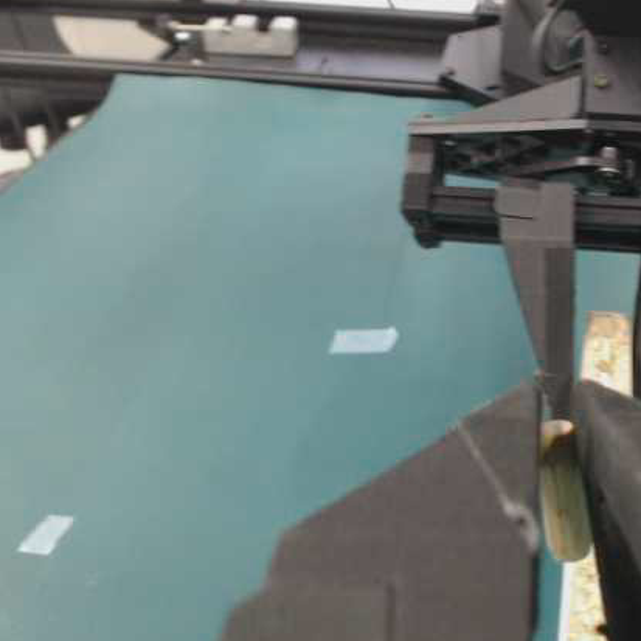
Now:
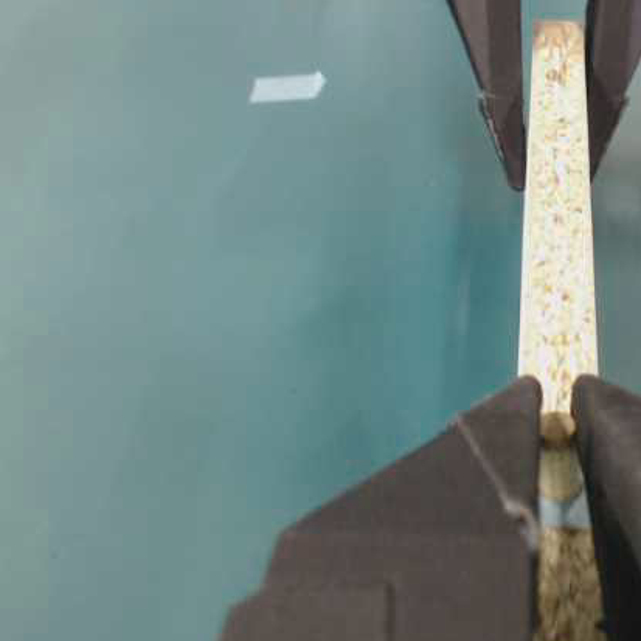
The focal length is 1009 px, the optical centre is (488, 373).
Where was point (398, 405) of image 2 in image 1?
out of view
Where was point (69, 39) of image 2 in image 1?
[227, 406]
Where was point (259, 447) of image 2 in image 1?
out of view
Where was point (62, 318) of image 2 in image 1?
out of view
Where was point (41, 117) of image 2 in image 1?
[197, 469]
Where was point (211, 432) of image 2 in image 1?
out of view
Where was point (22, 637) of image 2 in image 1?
out of view
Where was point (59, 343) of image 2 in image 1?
out of view
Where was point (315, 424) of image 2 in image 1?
out of view
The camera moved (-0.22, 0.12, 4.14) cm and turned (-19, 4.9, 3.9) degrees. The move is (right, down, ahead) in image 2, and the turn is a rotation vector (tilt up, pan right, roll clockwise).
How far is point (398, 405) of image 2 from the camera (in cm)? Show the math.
In image 1: out of view, so can't triangulate
Estimated depth: about 22.1 cm
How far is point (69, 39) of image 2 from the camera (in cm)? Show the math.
In image 1: (227, 406)
Lens distortion: small
Corrected for the turn = (227, 406) rotated by (19, -4.9, -3.9) degrees = (109, 81)
Disparity in y = 81 - 39 = 42 px
Pixels from centre = 81 - 373 = -292 px
Depth = (focal length * move down - pixels from centre * move ahead) / disparity = (1009 * 0.12 - (-292) * 4.14) / 42 = (121.08 - (-1208.88)) / 42 = 1329.96 / 42 = 31.7 cm
